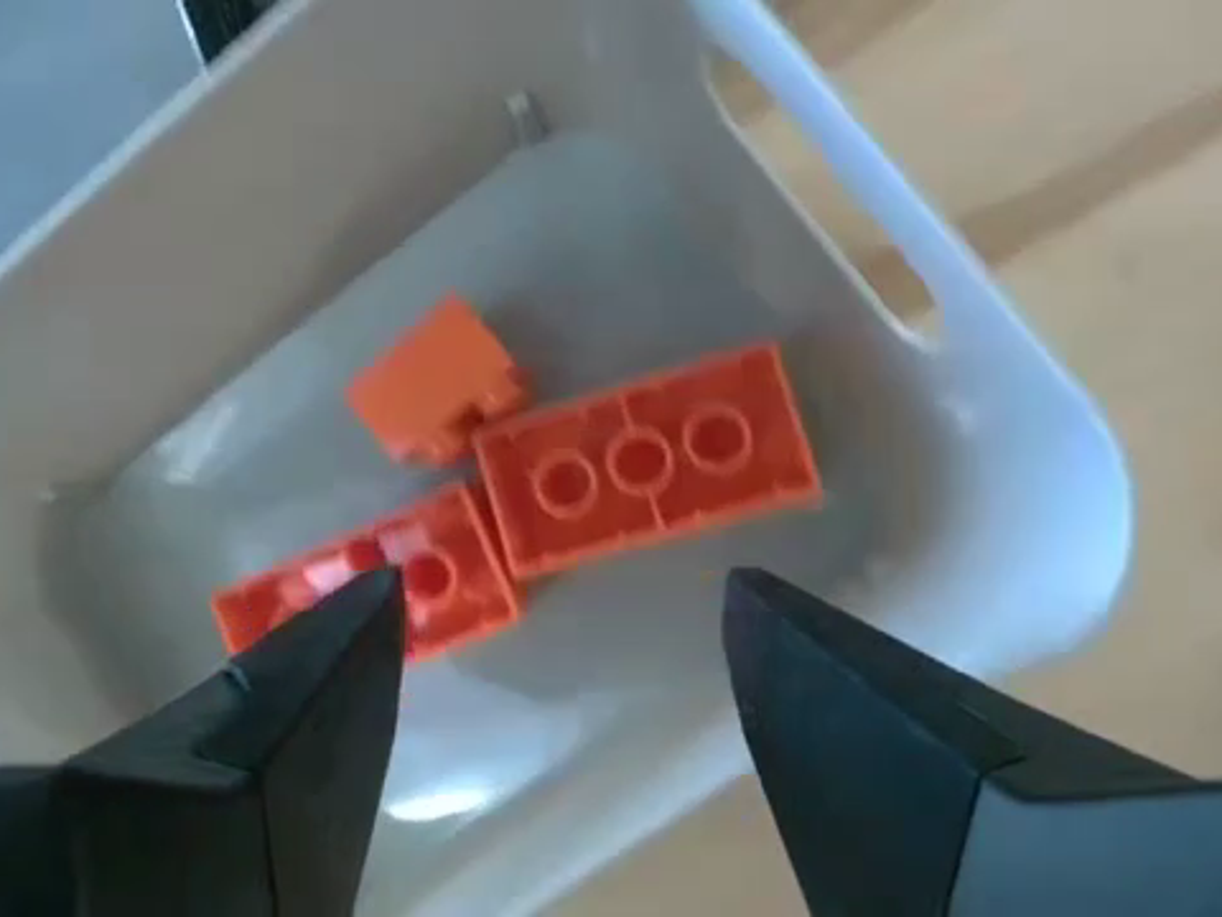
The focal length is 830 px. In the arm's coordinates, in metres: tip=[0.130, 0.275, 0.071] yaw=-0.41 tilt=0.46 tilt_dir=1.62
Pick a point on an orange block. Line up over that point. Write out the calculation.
Orange block: at (625, 469)
Where the gripper would land: (627, 568)
Gap right in the picture: about 0.003 m
Gap up in the picture: about 0.022 m
Picture right, in the arm's axes = (cos(yaw), sin(yaw)) = (cos(-0.41), sin(-0.41)) = (0.917, -0.399)
Picture up, in the arm's axes = (-sin(yaw), cos(yaw)) = (0.399, 0.917)
Move = gap right * picture right + gap up * picture up = 0.003 * (0.917, -0.399) + 0.022 * (0.399, 0.917) = (0.012, 0.019) m
Target = tip + move = (0.130, 0.275) + (0.012, 0.019) = (0.142, 0.294) m
Distance to move = sqrt(0.012^2 + 0.019^2) = 0.022 m
Lined up to begin with (within 0.02 m)? 0.022 >= 0.02, so no
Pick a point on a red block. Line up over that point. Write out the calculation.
Red block: at (431, 538)
Where the gripper would land: (627, 568)
Gap right in the picture: about -0.039 m
Gap up in the picture: about 0.008 m
Picture right, in the arm's axes = (cos(yaw), sin(yaw)) = (cos(-0.41), sin(-0.41)) = (0.917, -0.399)
Picture up, in the arm's axes = (-sin(yaw), cos(yaw)) = (0.399, 0.917)
Move = gap right * picture right + gap up * picture up = -0.039 * (0.917, -0.399) + 0.008 * (0.399, 0.917) = (-0.033, 0.023) m
Target = tip + move = (0.130, 0.275) + (-0.033, 0.023) = (0.097, 0.298) m
Distance to move = sqrt((-0.033)^2 + 0.023^2) = 0.040 m
Lined up to begin with (within 0.02 m)? 0.040 >= 0.02, so no
